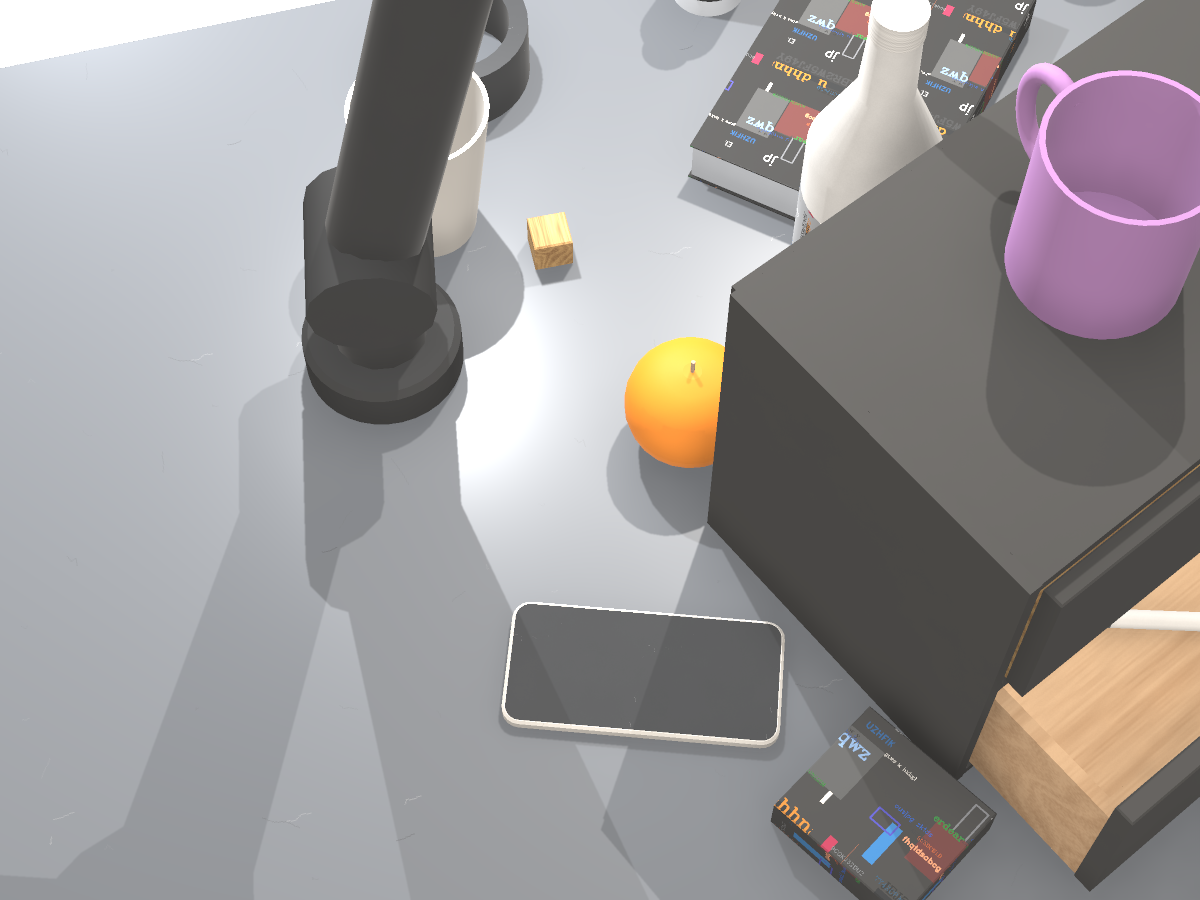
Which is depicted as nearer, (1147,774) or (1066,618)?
(1066,618)

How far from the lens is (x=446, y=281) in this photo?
1370 mm

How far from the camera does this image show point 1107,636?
124.0 centimetres

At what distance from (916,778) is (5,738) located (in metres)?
0.509

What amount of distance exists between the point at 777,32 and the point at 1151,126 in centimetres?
42.8

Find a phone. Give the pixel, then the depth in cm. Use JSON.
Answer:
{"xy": [644, 675], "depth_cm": 123.0}

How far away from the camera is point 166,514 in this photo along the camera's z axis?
1289 millimetres

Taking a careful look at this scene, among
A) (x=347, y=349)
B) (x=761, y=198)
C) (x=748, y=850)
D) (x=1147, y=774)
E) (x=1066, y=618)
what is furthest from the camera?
(x=761, y=198)

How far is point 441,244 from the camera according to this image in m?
1.366

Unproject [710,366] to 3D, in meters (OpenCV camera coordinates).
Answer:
(0.064, -0.048, 1.257)

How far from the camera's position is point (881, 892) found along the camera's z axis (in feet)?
3.769

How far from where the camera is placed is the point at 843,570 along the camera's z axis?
115.7 centimetres

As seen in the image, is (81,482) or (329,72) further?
(329,72)

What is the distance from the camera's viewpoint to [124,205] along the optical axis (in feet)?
4.586

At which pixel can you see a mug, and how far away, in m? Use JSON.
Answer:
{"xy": [1117, 171], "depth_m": 1.080}

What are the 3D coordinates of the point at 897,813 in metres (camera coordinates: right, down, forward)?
(0.161, 0.196, 1.170)

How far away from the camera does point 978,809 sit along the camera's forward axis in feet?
3.843

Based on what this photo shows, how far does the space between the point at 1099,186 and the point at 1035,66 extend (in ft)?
0.267

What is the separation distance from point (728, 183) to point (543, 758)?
408 millimetres
